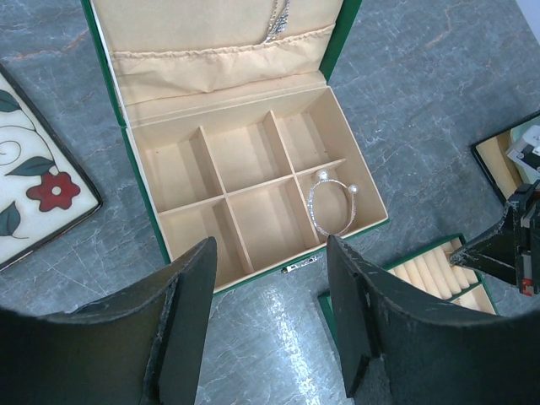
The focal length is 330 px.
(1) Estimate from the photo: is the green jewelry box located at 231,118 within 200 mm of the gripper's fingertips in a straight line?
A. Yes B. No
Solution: B
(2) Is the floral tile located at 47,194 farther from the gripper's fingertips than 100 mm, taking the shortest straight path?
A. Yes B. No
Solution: A
